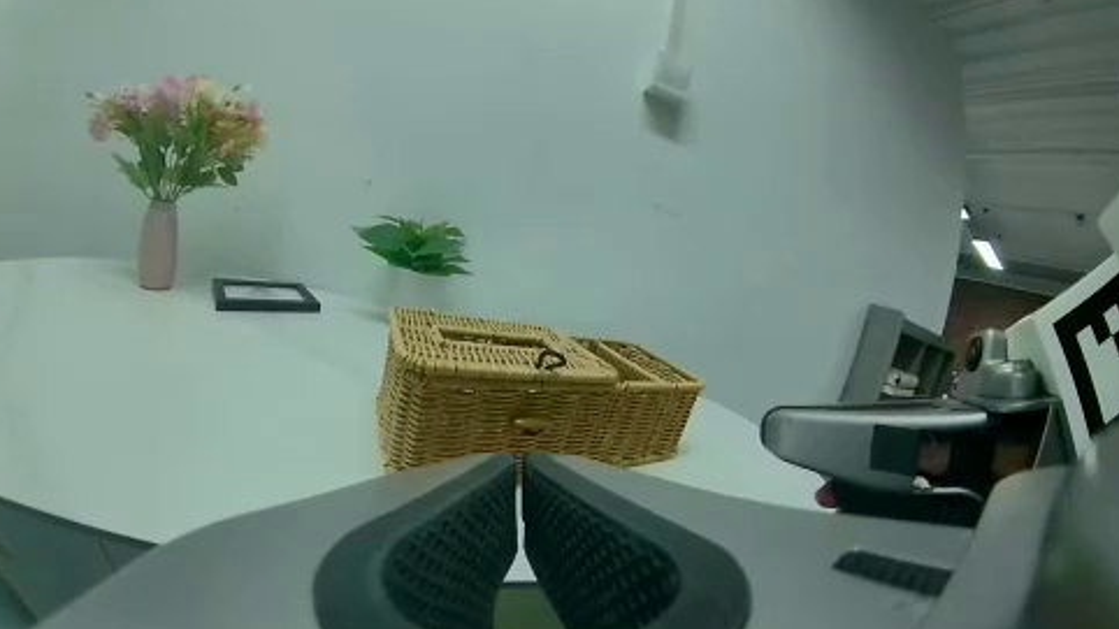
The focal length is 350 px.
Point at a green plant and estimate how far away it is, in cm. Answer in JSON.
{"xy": [419, 249], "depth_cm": 51.9}
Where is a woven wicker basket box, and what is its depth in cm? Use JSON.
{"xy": [470, 384], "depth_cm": 23.7}
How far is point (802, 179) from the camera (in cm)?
80.5
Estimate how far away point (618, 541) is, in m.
0.062
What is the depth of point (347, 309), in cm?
57.8
